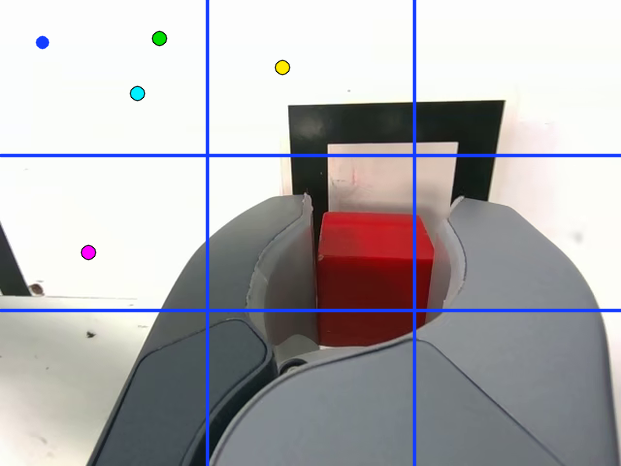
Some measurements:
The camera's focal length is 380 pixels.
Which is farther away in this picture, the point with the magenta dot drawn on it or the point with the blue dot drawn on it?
point with the magenta dot drawn on it
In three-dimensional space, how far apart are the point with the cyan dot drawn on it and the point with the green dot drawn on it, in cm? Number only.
2.8
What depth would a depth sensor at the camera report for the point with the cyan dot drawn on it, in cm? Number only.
17.9
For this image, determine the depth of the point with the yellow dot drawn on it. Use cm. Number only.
16.9
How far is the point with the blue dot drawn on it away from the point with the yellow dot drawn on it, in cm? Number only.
11.2
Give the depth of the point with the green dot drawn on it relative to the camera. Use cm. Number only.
16.8
